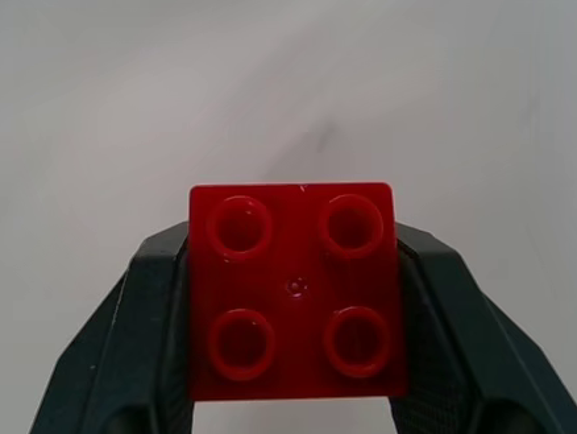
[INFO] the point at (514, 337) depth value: 7 centimetres
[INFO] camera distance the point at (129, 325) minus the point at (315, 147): -10 centimetres
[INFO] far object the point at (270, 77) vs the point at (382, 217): The point at (270, 77)
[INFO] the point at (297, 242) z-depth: 8 centimetres
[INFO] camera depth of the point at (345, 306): 8 centimetres
